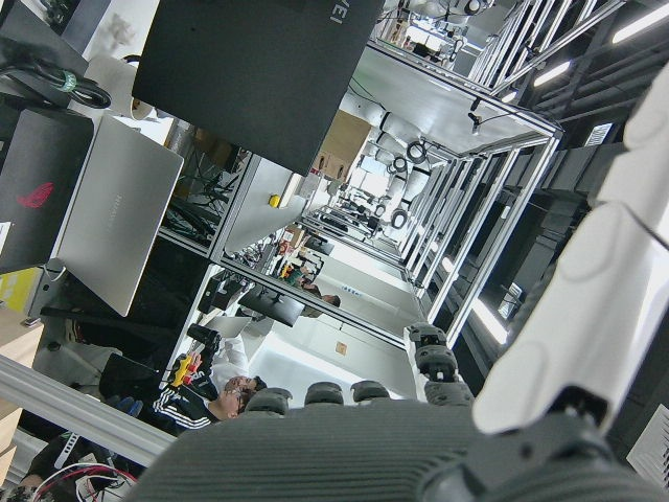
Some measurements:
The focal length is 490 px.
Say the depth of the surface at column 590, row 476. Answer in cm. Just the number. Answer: 7.4
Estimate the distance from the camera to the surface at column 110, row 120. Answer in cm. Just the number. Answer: 86.9
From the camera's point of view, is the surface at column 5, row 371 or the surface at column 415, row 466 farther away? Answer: surface at column 5, row 371
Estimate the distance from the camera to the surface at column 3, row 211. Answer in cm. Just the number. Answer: 68.0
